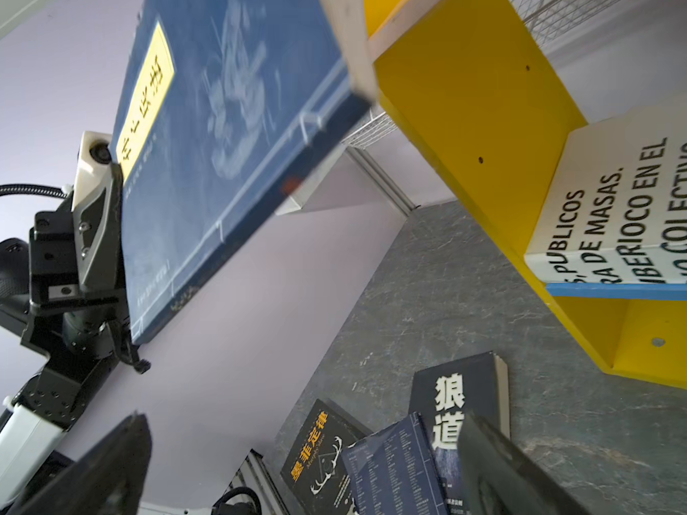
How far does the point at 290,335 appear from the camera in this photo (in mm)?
837

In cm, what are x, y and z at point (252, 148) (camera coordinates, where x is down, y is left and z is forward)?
(-2.8, 2.5, 9.0)

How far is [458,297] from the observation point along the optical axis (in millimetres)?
650

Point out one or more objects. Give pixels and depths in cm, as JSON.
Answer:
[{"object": "white book", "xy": [656, 196], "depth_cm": 28.2}, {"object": "yellow label", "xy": [148, 99], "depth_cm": 15.6}, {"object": "orange title", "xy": [316, 435], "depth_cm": 65.5}]

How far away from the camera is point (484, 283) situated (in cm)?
62.7

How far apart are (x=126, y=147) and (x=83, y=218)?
0.072 meters

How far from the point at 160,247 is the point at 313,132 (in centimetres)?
10.4

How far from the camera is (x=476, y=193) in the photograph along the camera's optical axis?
31.1 cm

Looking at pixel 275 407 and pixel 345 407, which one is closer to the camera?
pixel 345 407

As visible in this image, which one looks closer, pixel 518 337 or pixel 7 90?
pixel 518 337

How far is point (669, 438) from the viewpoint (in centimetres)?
35.0

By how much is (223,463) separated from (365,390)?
1.242 feet

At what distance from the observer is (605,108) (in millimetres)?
568

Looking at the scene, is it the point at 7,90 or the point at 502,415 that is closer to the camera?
the point at 502,415

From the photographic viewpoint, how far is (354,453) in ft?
1.790

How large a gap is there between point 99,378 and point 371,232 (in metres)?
0.742

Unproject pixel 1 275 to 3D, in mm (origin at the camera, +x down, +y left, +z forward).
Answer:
(14, 279, 250)

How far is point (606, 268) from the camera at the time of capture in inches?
11.76
